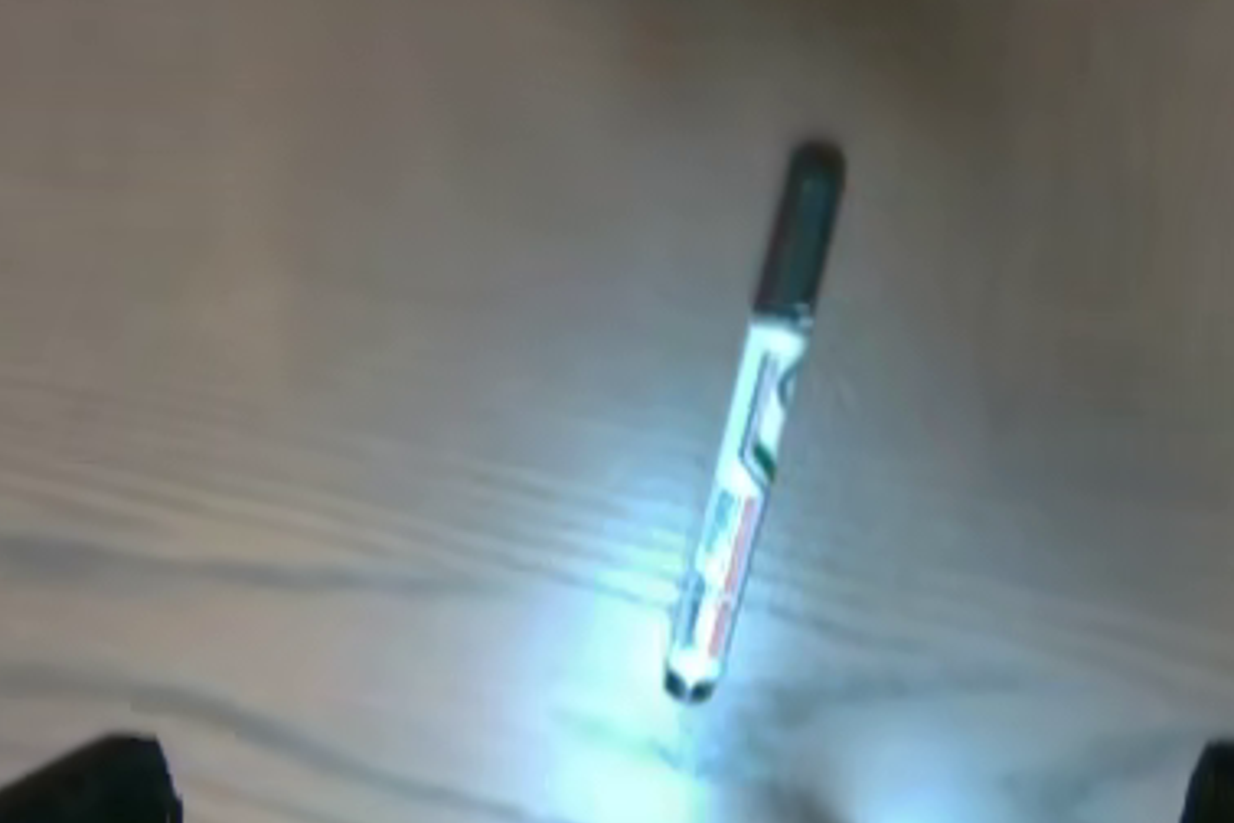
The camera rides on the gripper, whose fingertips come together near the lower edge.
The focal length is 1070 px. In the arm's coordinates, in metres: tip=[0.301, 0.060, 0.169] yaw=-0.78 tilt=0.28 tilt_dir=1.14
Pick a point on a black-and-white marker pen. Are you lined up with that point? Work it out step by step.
Black-and-white marker pen: at (749, 439)
Spot straight below the gripper: (724, 436)
Offset right in the image ≈ 0.006 m
Offset up in the image ≈ 0.000 m
Image right, in the arm's axes = (cos(yaw), sin(yaw)) = (cos(-0.78), sin(-0.78)) = (0.711, -0.703)
Image up, in the arm's axes = (-sin(yaw), cos(yaw)) = (0.703, 0.711)
Move = offset right × image right + offset up × image up = 0.006 × (0.711, -0.703) + 0.000 × (0.703, 0.711) = (0.004, -0.004) m
New position = tip + move = (0.301, 0.060) + (0.004, -0.004) = (0.305, 0.056) m
Distance to move = √(0.004² + (-0.004)²) = 0.006 m
Lined up (within 0.02 m)? 0.006 < 0.02, so yes
